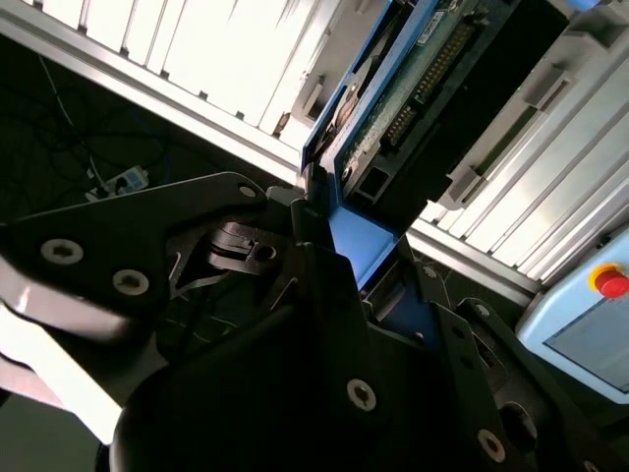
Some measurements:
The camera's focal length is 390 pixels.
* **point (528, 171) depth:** 40.3 cm
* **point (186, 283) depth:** 9.8 cm
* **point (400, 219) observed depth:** 12.8 cm
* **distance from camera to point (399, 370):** 8.4 cm
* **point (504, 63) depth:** 10.3 cm
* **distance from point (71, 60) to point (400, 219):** 38.4 cm
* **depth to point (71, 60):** 36.3 cm
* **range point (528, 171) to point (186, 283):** 40.6 cm
